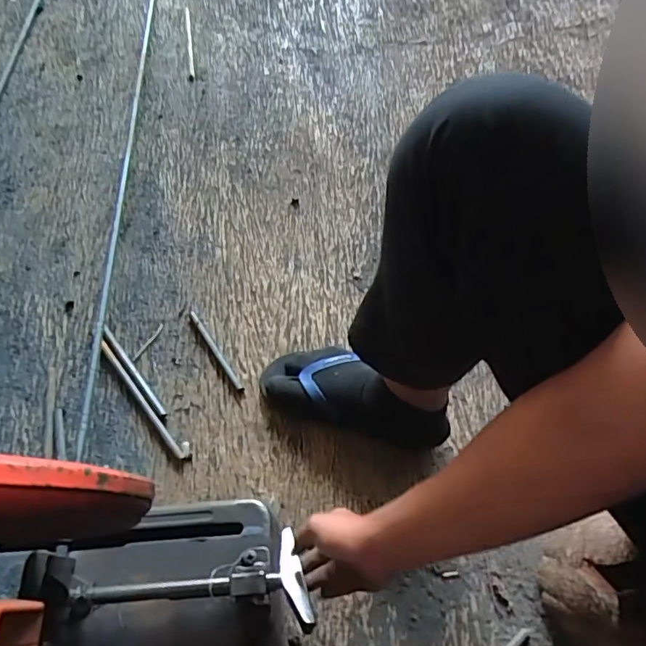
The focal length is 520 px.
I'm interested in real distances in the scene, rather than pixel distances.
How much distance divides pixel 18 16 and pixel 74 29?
0.158 m

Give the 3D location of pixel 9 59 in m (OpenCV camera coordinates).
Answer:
(-0.684, -0.575, 1.108)

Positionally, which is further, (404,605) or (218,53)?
(218,53)

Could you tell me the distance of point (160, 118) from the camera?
3.308 ft

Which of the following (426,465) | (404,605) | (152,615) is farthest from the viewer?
(426,465)

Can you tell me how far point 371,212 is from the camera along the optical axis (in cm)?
89.5

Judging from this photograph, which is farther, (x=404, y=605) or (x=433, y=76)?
(x=433, y=76)

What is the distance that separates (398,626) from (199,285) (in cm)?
54.9

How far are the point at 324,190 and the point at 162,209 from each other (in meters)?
0.286

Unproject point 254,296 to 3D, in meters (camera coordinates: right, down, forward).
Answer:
(-0.109, -0.043, 0.817)

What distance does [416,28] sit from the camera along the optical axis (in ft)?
3.603

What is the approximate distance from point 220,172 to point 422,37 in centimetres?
53.4

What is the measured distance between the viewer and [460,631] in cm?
60.8

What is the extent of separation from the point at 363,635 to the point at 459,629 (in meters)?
0.111

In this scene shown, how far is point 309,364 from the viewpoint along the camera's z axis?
2.356ft

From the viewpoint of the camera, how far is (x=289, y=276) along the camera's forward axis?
838 mm

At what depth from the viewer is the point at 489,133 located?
1.072 ft

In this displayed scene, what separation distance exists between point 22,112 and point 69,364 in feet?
1.928

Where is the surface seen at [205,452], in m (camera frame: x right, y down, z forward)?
(-0.160, 0.175, 0.703)

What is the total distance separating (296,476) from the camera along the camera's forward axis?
2.266 feet

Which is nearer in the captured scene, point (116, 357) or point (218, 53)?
point (116, 357)

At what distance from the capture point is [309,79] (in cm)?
105.2

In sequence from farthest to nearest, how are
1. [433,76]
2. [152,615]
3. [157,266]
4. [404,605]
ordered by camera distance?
[433,76], [157,266], [404,605], [152,615]
